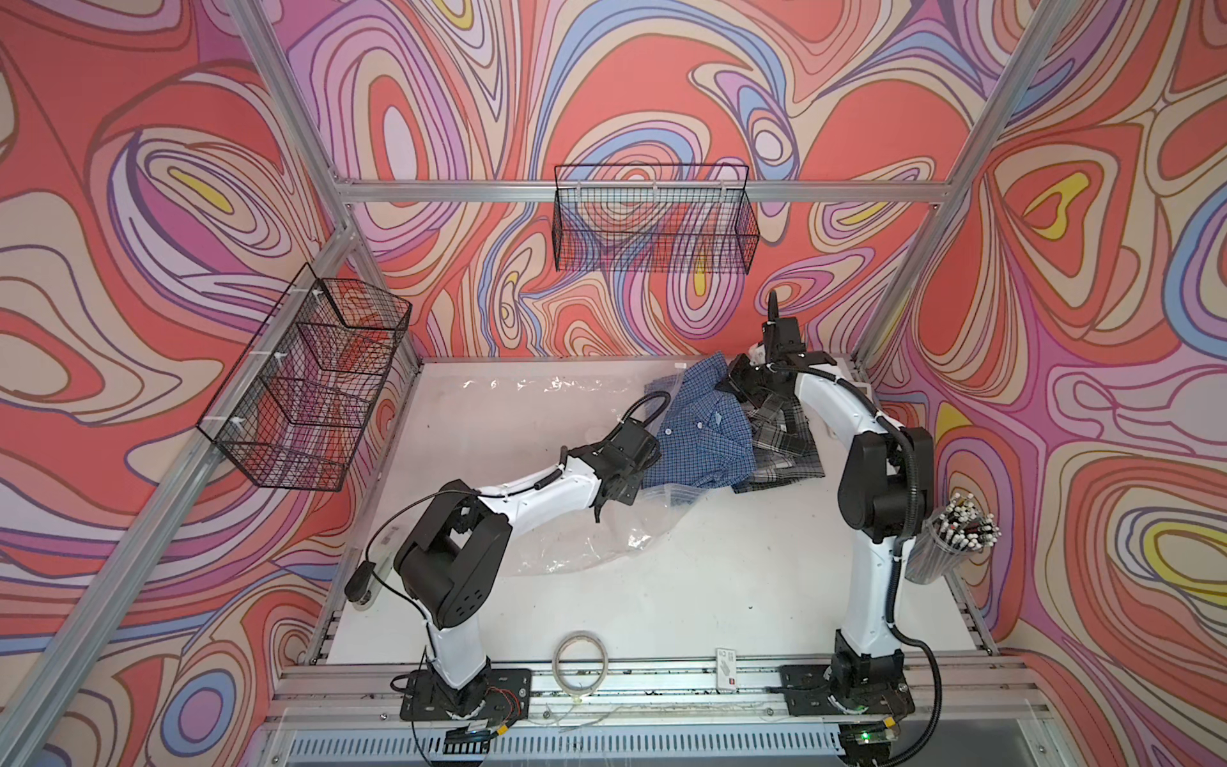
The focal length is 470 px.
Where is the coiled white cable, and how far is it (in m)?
(576, 691), 0.742 m
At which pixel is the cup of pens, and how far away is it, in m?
(963, 526), 0.759 m
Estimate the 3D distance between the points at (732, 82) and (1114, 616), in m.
0.972
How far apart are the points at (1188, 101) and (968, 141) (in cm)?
33.0
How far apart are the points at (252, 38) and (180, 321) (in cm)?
45.9
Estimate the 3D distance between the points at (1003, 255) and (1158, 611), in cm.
55.8
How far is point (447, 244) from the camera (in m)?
1.016
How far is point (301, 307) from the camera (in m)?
0.776
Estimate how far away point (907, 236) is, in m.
1.010
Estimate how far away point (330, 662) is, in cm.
78.9
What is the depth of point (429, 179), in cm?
91.0
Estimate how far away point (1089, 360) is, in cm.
65.5
